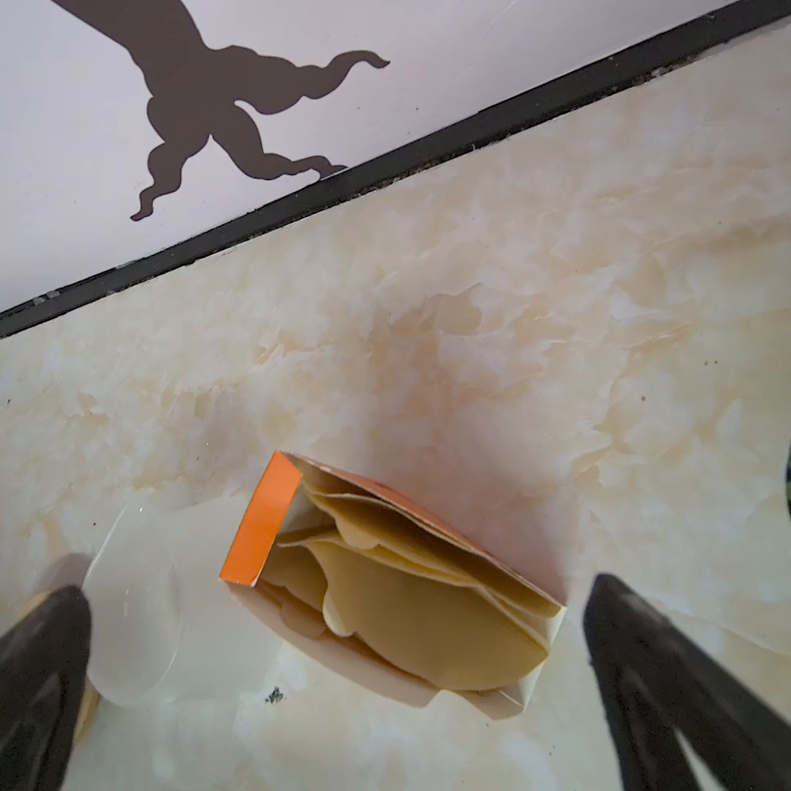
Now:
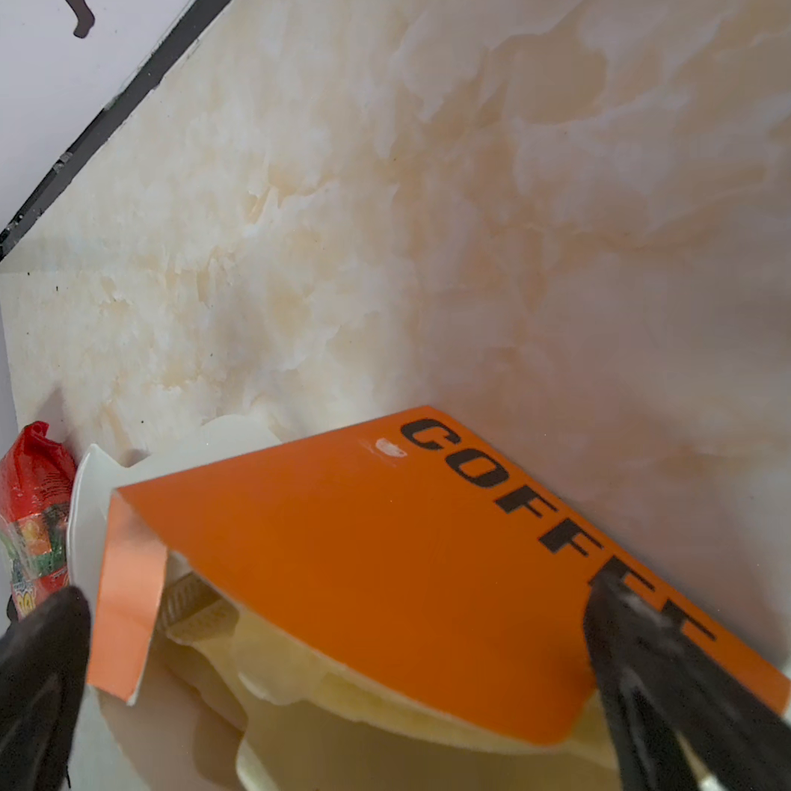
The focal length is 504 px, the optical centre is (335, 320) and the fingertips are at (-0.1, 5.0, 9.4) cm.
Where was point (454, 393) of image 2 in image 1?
[397, 474]
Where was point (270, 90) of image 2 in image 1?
[288, 287]
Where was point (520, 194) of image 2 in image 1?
[440, 366]
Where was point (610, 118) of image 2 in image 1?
[482, 337]
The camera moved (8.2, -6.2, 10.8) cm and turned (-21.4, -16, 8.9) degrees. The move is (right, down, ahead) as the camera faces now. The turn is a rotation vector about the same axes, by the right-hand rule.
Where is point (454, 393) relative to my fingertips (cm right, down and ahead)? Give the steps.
In image 1: (397, 474)
Lens distortion: small, but non-square pixels can throw off triangulation
Estimated depth ≈ 17.5 cm
Right of the camera ≈ 4.2 cm
Down from the camera ≈ 2.4 cm
From the fingertips = (right, down, depth) - fingertips = (4.2, 2.4, 17.5) - (-0.1, 5.0, 9.4) = (4.3, -2.6, 8.1) cm
Would closing now pinch that exact spot? no
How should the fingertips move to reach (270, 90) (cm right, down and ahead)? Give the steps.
In image 1: (288, 287)
Lens distortion: small
Without the rotation = (288, 287) rotated by (21.4, 16, -8.9) degrees = (412, 78)
Shift in x = 412 - 270 = 142 px
Pixels from centre = 412 - 335 = 77 px
Depth = (focal length * move right - pixels from centre * move ahead) / shift = (504 * 8.2 - 77 * 10.8) / 142 = (4132.8 - 831.6) / 142 = 3301.2 / 142 = 23.2 cm
Right of the camera ≈ -3.0 cm
Down from the camera ≈ -9.9 cm
From the fingertips = (right, down, depth) - fingertips = (-3.0, -9.9, 23.2) - (-0.1, 5.0, 9.4) = (-2.9, -14.9, 13.8) cm
Would closing now pinch that exact spot? no
